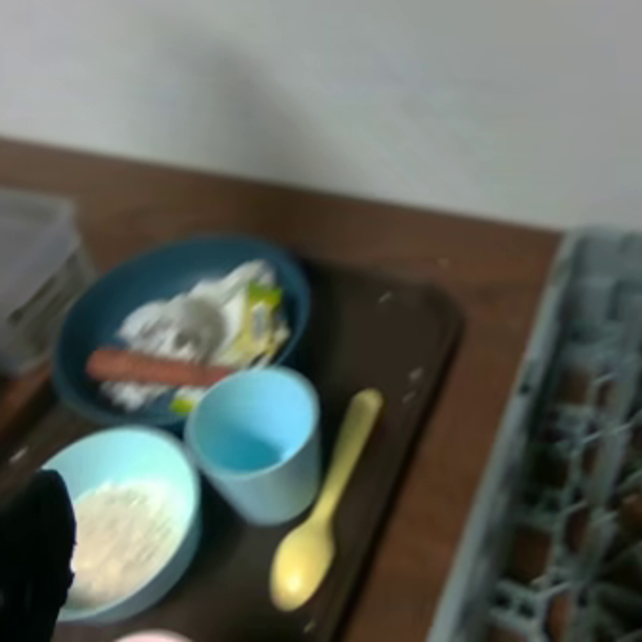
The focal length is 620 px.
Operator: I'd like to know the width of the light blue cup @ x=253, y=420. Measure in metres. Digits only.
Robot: 0.076
